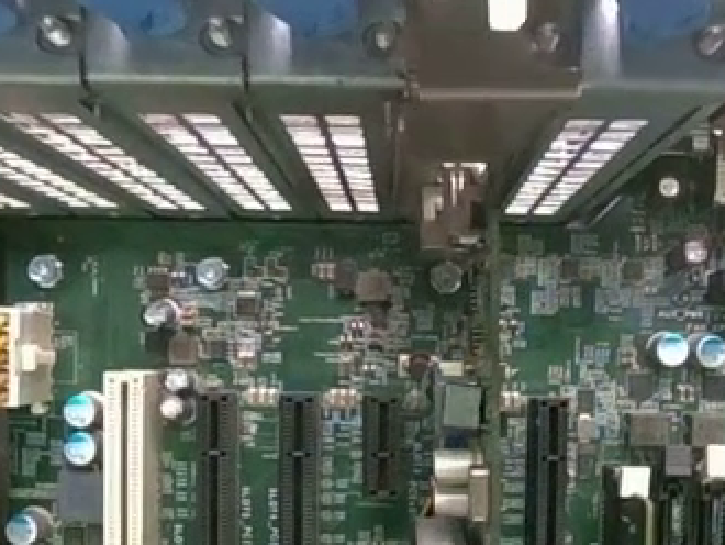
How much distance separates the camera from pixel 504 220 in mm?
212

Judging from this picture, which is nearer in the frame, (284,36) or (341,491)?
(284,36)

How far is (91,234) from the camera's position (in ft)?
0.731

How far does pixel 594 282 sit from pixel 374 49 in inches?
4.75

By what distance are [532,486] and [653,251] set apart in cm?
6.6

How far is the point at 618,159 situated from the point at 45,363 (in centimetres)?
14.0

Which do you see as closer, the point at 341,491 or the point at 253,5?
the point at 253,5

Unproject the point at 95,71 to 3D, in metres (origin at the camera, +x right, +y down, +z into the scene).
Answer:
(-0.033, -0.025, 0.114)

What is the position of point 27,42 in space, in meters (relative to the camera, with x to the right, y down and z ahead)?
(-0.041, -0.028, 0.114)

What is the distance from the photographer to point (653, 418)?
207mm

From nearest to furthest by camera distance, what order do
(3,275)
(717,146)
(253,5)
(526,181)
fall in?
(253,5) < (526,181) < (717,146) < (3,275)

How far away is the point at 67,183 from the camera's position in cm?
18.1

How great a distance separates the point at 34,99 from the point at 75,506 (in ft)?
0.405

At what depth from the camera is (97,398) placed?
216 mm

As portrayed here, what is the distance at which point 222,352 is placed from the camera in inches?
8.56

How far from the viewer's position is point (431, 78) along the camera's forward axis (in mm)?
112

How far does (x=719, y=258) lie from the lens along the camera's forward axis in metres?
0.213

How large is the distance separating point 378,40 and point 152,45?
0.028 metres

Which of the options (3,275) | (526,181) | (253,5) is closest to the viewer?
(253,5)

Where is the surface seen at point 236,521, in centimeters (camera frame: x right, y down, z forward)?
(-3.2, 6.2, 21.2)

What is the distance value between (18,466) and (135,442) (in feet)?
0.119

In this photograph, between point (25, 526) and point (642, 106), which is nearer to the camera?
point (642, 106)

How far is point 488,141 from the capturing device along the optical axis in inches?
5.31
